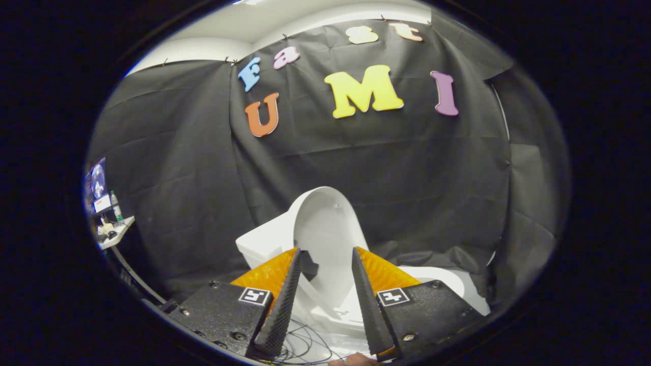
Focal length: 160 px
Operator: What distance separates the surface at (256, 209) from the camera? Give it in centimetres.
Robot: Roughly 132.2 cm
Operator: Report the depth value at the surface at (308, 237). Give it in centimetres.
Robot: Roughly 40.5 cm
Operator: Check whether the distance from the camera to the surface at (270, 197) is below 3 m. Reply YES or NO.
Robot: YES
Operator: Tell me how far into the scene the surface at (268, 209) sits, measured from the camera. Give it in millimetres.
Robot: Roughly 1319 mm
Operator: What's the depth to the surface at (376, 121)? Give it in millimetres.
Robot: Roughly 815 mm
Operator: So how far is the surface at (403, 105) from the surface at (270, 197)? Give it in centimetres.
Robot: Roughly 123.6 cm
